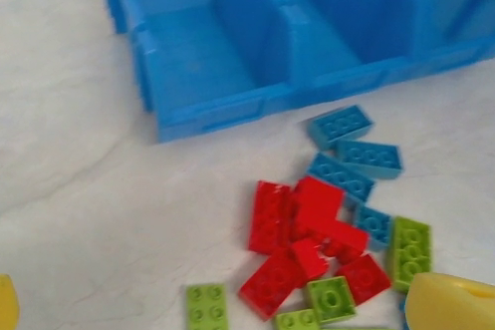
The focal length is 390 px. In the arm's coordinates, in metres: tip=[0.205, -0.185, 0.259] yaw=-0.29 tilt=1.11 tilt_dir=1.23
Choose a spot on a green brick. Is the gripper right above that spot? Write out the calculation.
Green brick: pixel (211, 328)
Going straight down, the gripper lands: below the image
Offset right in the image ~ 0.026 m
Offset up in the image ~ 0.044 m
Image right, in the arm's axes = (cos(yaw), sin(yaw)) = (cos(-0.29), sin(-0.29)) = (0.958, -0.286)
Image up, in the arm's axes = (-sin(yaw), cos(yaw)) = (0.286, 0.958)
Move = offset right * image right + offset up * image up = 0.026 * (0.958, -0.286) + 0.044 * (0.286, 0.958) = (0.037, 0.035) m
New position = tip + move = (0.205, -0.185) + (0.037, 0.035) = (0.242, -0.150) m
Length of the move = sqrt(0.037**2 + 0.035**2) = 0.051 m
Lined up (within 0.02 m)? 0.051 >= 0.02, so no
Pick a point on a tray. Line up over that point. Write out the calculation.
Tray: pixel (195, 111)
Going straight down, the gripper lands: below the image
Offset right in the image ~ 0.007 m
Offset up in the image ~ 0.223 m
Image right, in the arm's axes = (cos(yaw), sin(yaw)) = (cos(-0.29), sin(-0.29)) = (0.958, -0.286)
Image up, in the arm's axes = (-sin(yaw), cos(yaw)) = (0.286, 0.958)
Move = offset right * image right + offset up * image up = 0.007 * (0.958, -0.286) + 0.223 * (0.286, 0.958) = (0.070, 0.212) m
New position = tip + move = (0.205, -0.185) + (0.070, 0.212) = (0.275, 0.027) m
Length of the move = sqrt(0.070**2 + 0.212**2) = 0.223 m
Lined up before the move (within 0.02 m)? 0.223 >= 0.02, so no
